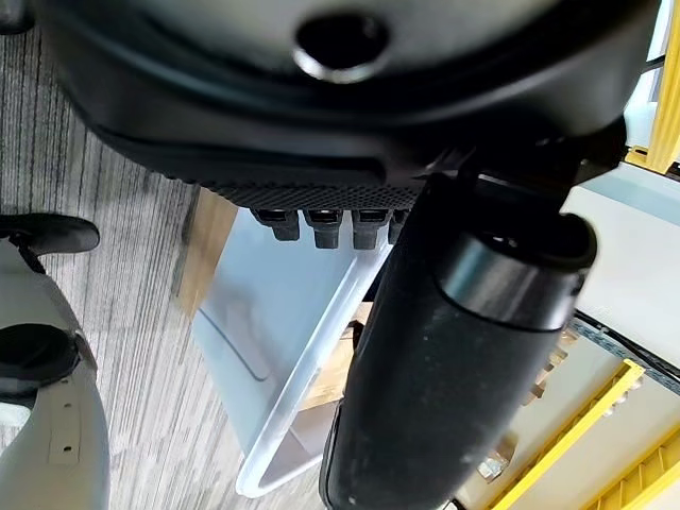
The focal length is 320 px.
pixel [22, 404] distance from viewpoint (cm) = 29.5
pixel [313, 335] distance from viewpoint (cm) = 38.4
pixel [225, 332] distance from viewpoint (cm) = 54.8
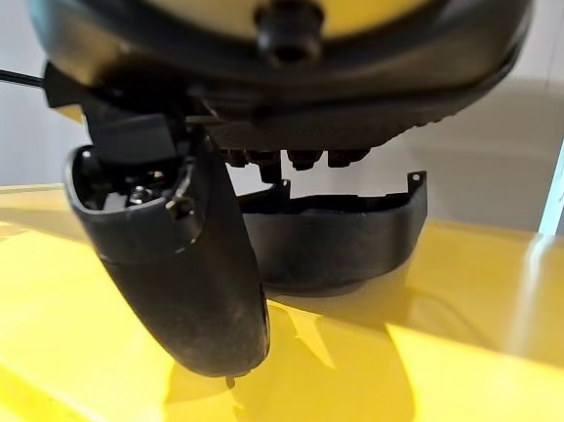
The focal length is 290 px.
pixel [385, 249] distance from viewpoint (cm) = 13.4
pixel [213, 281] distance from viewpoint (cm) = 5.9
pixel [168, 382] distance from viewpoint (cm) = 11.2
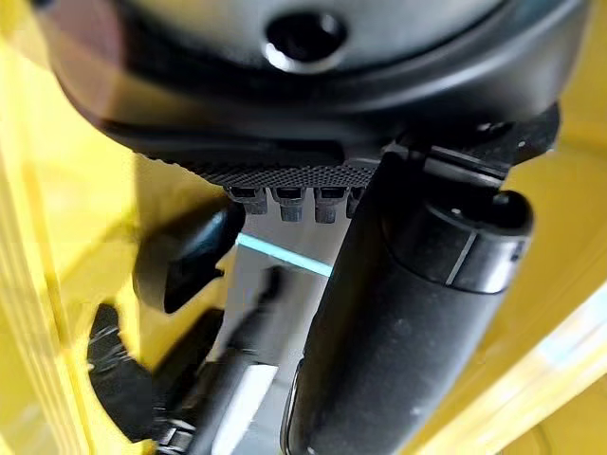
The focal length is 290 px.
pixel [87, 285] distance from viewpoint (cm) = 31.6
pixel [186, 148] distance from viewpoint (cm) = 6.6
pixel [455, 233] distance from viewpoint (cm) = 5.1
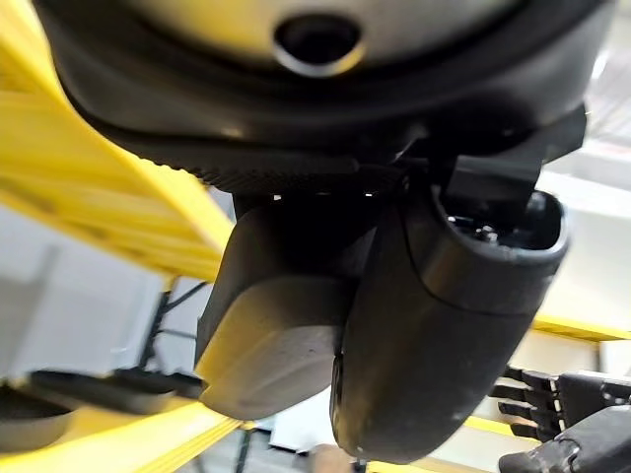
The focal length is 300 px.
pixel [353, 339] distance from viewpoint (cm) = 9.0
pixel [146, 50] distance from viewpoint (cm) = 4.8
pixel [190, 411] distance from viewpoint (cm) = 69.3
